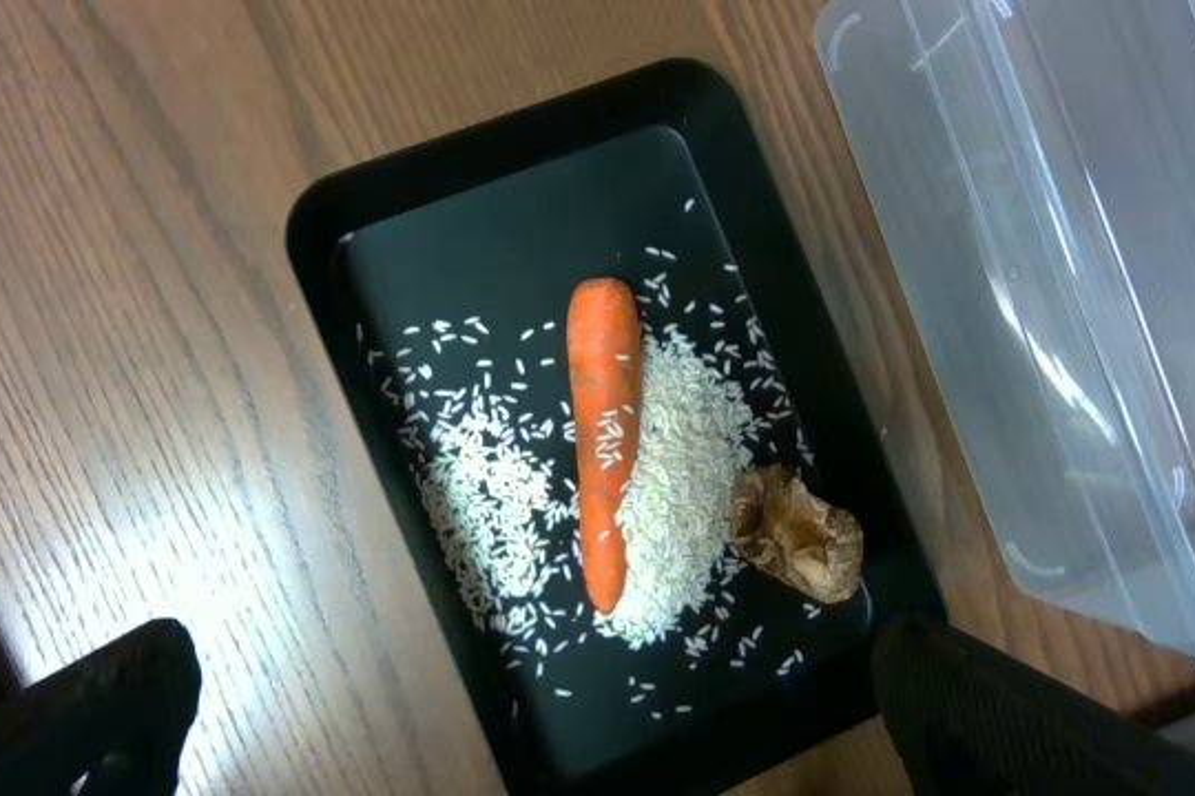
how long is the carrot
(in mm) 128 mm
For this image, determine the depth of the carrot. (in mm) 286 mm
Grasp planning: width of the carrot, in mm? 23 mm
